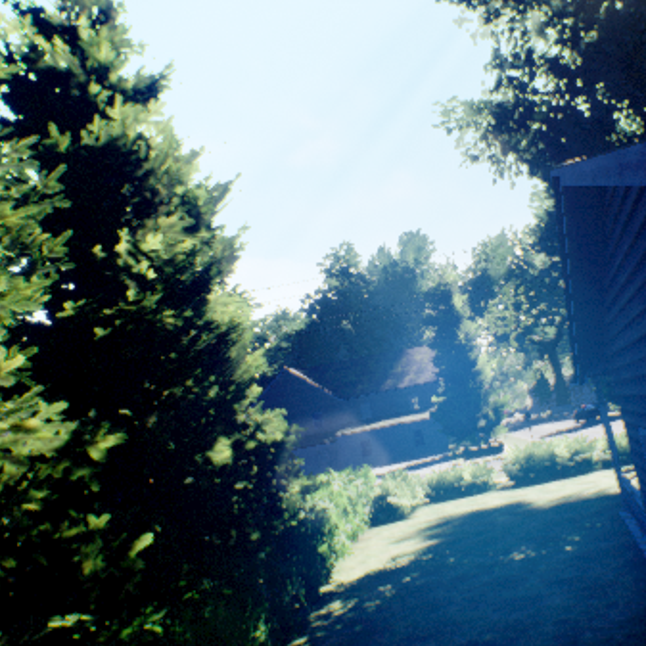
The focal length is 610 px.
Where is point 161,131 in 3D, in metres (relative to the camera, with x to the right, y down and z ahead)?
(-3.04, -3.76, 12.49)

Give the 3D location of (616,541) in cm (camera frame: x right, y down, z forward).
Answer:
(646, 480, 1279)

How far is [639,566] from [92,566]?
9.28 metres

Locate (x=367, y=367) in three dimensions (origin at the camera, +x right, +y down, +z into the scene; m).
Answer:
(5.19, 4.77, 67.25)

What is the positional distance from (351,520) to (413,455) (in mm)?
38416

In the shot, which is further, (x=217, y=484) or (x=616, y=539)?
(x=616, y=539)

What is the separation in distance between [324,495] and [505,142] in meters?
14.5

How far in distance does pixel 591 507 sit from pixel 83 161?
15529mm

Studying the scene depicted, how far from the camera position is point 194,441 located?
1144 centimetres

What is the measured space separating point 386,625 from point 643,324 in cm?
744

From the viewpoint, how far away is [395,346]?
241ft

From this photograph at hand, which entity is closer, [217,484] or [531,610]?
[531,610]

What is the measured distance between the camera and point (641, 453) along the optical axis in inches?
353

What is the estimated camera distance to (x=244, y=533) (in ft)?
39.6

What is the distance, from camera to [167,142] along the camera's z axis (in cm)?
1207

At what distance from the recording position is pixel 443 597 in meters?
11.8

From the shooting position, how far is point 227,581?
9375 millimetres

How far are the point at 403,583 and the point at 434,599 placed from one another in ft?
5.75

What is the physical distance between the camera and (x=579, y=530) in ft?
47.9

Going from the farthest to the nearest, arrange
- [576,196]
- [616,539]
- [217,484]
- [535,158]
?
[535,158] > [616,539] > [217,484] > [576,196]

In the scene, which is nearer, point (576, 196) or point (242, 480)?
point (576, 196)

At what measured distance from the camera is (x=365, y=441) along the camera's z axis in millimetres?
58090

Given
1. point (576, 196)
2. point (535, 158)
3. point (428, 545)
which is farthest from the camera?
point (535, 158)
